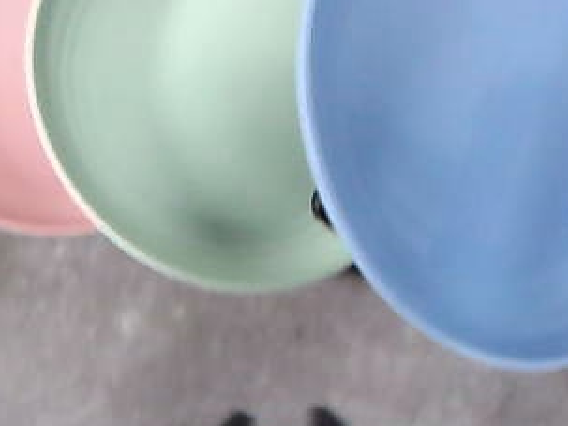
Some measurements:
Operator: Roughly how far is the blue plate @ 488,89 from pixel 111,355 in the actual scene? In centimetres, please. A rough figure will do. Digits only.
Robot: 27
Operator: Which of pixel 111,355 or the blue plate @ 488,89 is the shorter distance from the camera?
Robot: blue plate @ 488,89
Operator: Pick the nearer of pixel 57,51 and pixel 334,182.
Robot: pixel 334,182
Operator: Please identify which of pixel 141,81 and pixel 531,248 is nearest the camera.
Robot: pixel 531,248
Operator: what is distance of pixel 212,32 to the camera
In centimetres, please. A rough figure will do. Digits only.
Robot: 42
